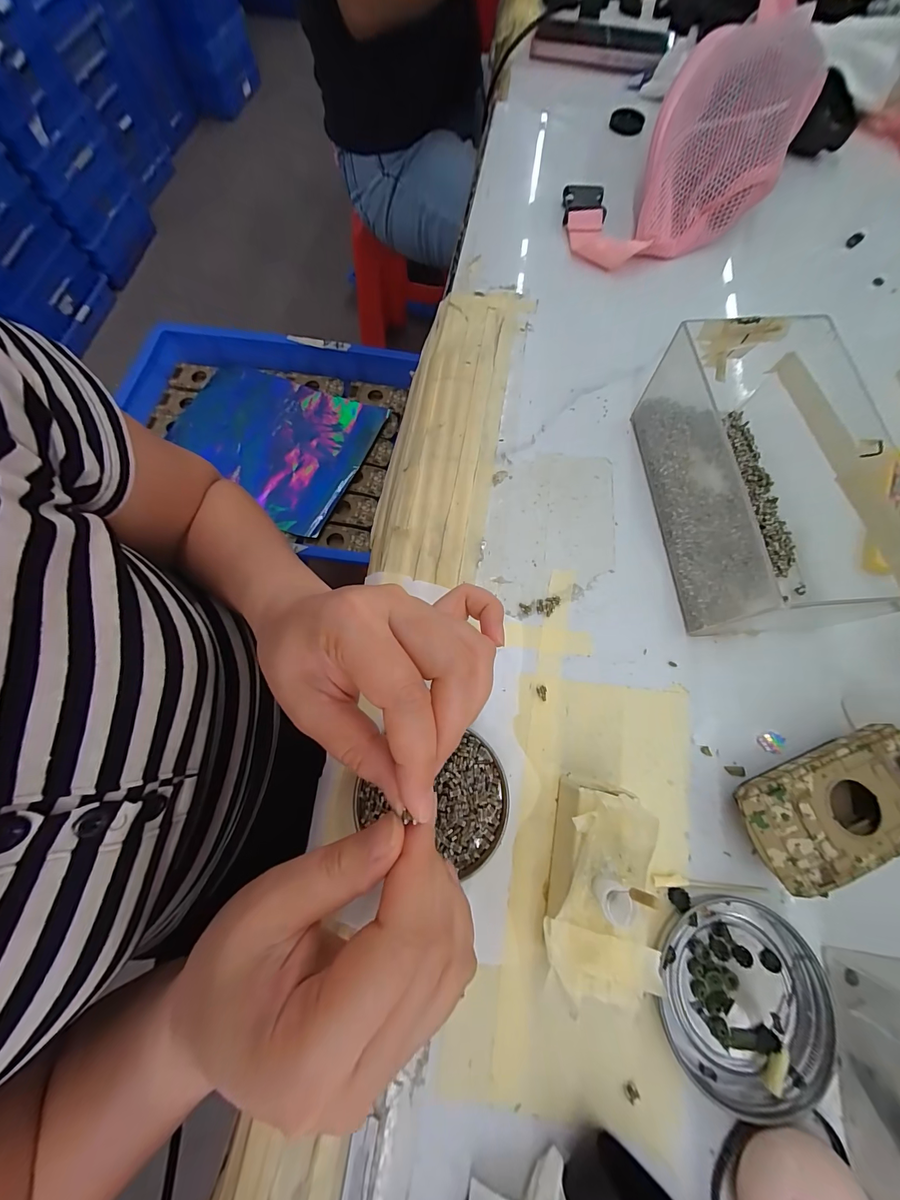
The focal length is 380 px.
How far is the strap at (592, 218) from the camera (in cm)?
34.5
